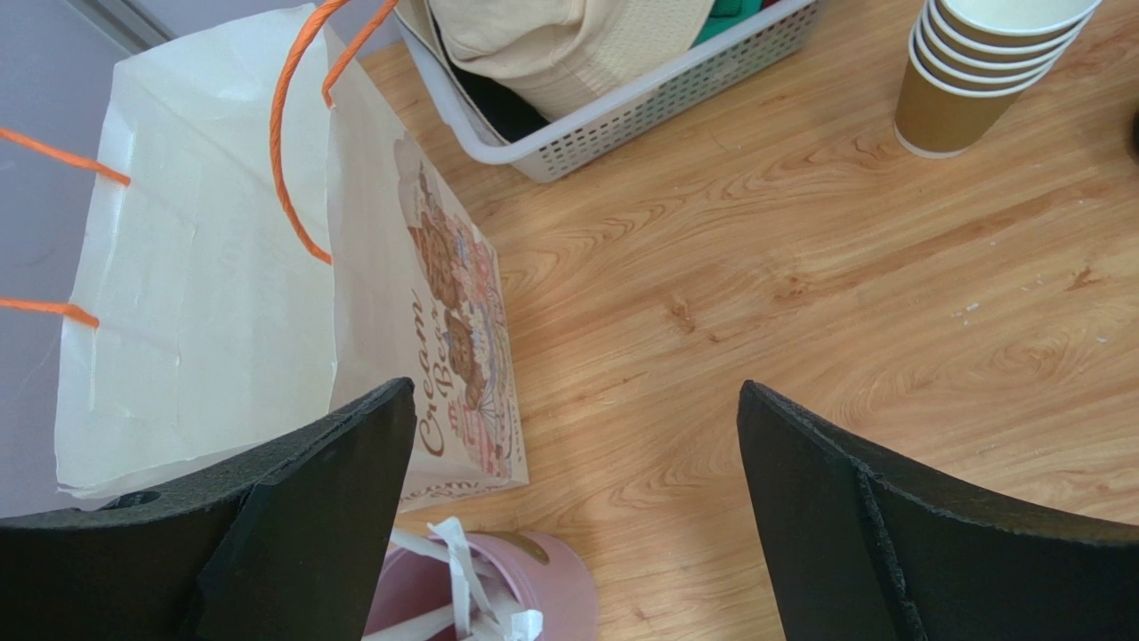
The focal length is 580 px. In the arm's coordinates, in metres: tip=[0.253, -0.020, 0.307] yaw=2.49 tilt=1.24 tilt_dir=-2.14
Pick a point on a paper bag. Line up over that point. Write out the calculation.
Paper bag: pixel (200, 307)
Going straight down, the gripper lands at: (672, 492)
Gap right in the picture ≈ -0.227 m
Gap up in the picture ≈ 0.078 m
Picture right, in the arm's axes = (cos(yaw), sin(yaw)) = (cos(2.49), sin(2.49)) = (-0.795, 0.606)
Picture up, in the arm's axes = (-sin(yaw), cos(yaw)) = (-0.606, -0.795)
Move = gap right × picture right + gap up × picture up = -0.227 × (-0.795, 0.606) + 0.078 × (-0.606, -0.795) = (0.133, -0.200) m
New position = tip + move = (0.253, -0.020) + (0.133, -0.200) = (0.386, -0.220) m
Distance to move = √(0.133² + (-0.200)²) = 0.240 m
Lined up to begin with (within 0.02 m)? 0.240 ≥ 0.02, so no
